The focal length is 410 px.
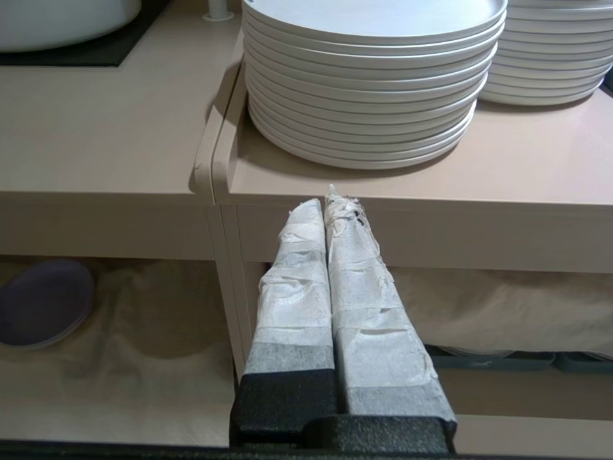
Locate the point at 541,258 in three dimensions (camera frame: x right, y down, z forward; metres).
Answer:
(0.236, 0.028, 0.416)

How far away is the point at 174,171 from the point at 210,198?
47 mm

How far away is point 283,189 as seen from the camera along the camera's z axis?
1.173 feet

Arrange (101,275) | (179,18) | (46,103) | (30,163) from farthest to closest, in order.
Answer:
(101,275), (179,18), (46,103), (30,163)

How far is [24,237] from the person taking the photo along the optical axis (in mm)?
403

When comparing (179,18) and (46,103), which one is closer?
(46,103)

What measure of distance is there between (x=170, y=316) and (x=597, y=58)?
2.345 feet

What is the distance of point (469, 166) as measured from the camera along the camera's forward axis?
392mm

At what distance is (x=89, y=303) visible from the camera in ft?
2.367

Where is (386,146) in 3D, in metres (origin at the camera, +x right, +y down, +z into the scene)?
(0.069, -0.072, 0.355)

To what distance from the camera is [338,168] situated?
383mm

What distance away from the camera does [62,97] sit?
0.473 metres

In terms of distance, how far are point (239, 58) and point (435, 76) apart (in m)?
0.267

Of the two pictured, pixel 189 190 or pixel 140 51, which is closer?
pixel 189 190

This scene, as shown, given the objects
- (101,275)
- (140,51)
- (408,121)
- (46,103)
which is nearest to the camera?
(408,121)

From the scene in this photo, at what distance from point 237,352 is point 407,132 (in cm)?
37.5

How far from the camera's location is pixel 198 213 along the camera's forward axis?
37.9cm

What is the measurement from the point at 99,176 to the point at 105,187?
20mm

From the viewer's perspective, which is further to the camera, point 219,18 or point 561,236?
point 219,18

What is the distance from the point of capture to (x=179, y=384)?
0.674 meters

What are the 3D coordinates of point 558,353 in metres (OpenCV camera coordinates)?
(0.455, 0.223, 0.749)

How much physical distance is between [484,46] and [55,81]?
1.635 ft

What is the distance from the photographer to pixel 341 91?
0.320 metres
